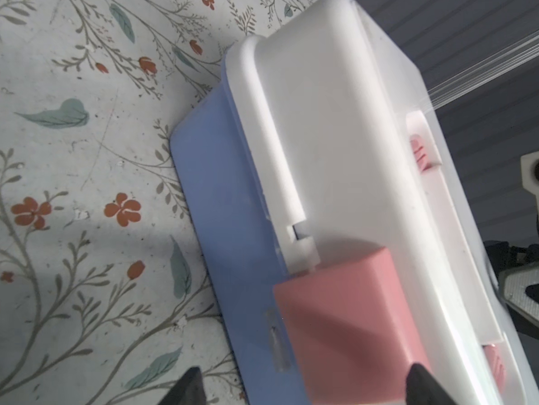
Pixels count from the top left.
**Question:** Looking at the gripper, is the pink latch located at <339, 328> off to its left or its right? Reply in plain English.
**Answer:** That's right.

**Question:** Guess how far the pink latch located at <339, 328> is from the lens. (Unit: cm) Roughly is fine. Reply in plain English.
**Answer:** Roughly 11 cm.

